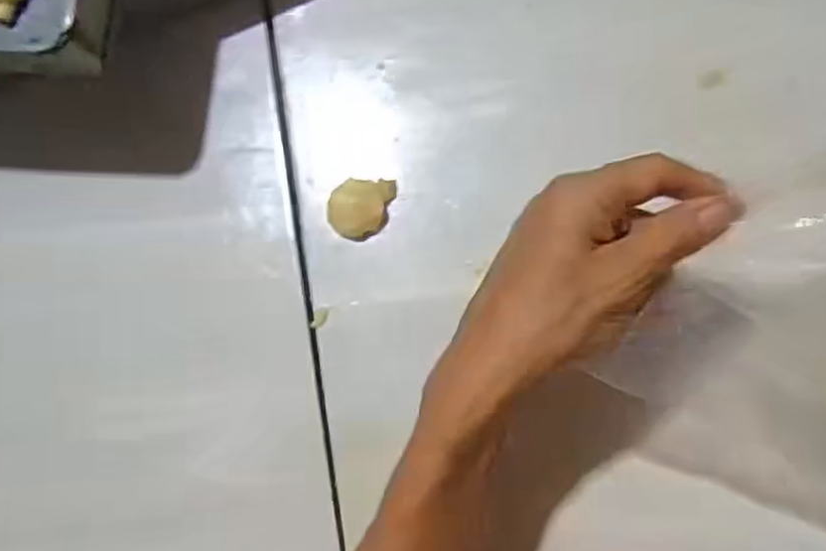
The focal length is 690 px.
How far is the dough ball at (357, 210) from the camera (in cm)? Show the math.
Edges: (327, 200), (395, 200)
True span ≈ 4.1 cm
Apparent span = 395 - 327 = 68 px
Distance = focal length * true span / apparent span = 690 * 4.1 / 68 = 41.6 cm
